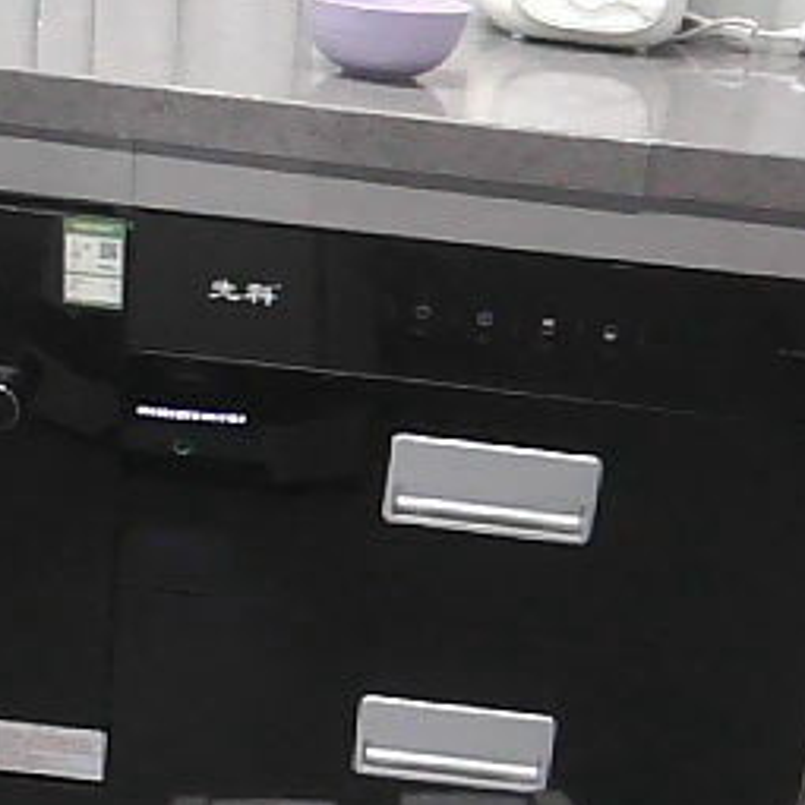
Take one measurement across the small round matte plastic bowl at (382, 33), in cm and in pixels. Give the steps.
Physical size: about 11.1 cm
Endpoints: (310, 26), (455, 40)
Apparent size = sqrt((455 - 310)^2 + (40 - 26)^2) = 146 px
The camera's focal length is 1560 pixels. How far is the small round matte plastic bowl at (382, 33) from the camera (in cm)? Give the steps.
Distance from the camera = focal length * physical size / apparent size = 1560 * 11.1 / 146 = 118.6 cm
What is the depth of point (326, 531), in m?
1.232
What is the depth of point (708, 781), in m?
1.302
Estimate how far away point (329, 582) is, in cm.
125.0
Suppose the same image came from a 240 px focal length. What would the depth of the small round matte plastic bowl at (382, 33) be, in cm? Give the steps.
Distance from the camera = focal length * physical size / apparent size = 240 * 11.1 / 146 = 18.2 cm
